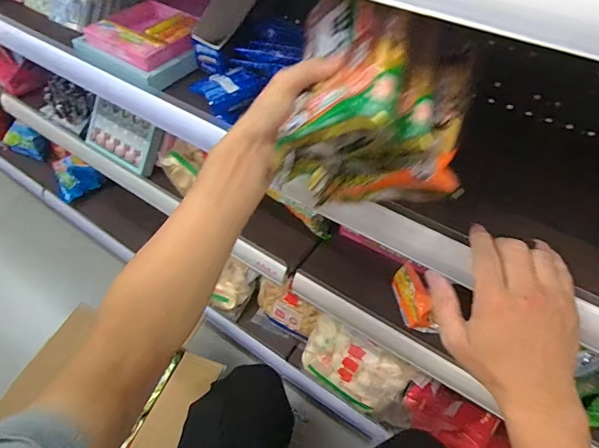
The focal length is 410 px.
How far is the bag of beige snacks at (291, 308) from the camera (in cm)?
92.0
